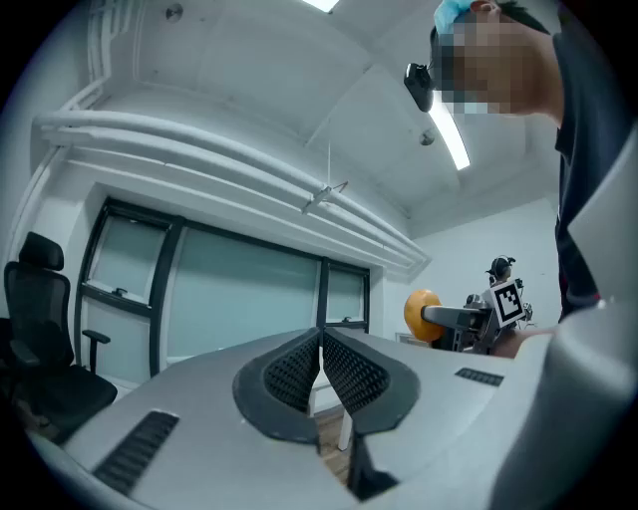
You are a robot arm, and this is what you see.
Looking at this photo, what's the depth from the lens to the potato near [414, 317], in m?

0.208

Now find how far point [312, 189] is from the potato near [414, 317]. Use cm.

111.1

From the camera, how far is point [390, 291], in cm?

229.5

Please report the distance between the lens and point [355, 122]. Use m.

1.572

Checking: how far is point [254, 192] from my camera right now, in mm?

1239

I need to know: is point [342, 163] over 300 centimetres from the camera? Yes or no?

No.

